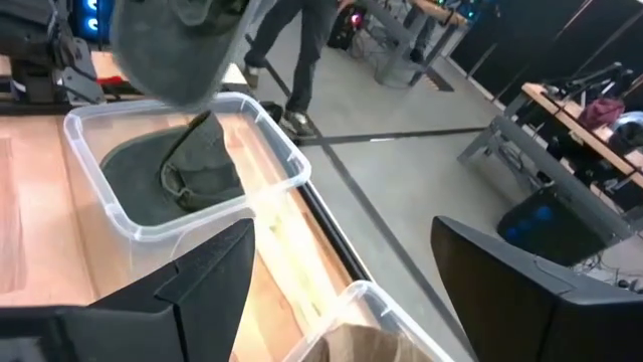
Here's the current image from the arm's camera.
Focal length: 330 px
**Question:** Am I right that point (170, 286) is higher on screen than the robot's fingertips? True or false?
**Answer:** False.

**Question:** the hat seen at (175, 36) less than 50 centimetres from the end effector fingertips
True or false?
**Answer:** True.

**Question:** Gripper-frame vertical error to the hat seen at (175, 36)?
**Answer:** Up by 7.3 centimetres.

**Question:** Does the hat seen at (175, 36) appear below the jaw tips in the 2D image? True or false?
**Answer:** False.

